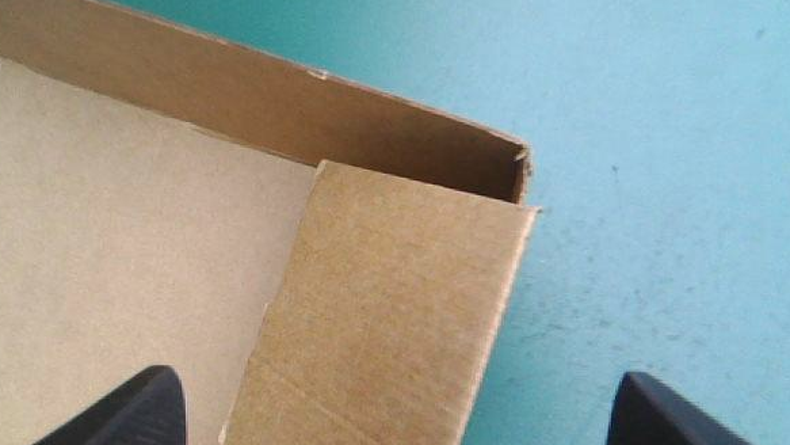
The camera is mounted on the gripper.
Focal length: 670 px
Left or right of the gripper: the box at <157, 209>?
Left
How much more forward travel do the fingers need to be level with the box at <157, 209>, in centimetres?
21.4 centimetres
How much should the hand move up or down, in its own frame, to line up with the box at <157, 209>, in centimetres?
Down 3.1 centimetres
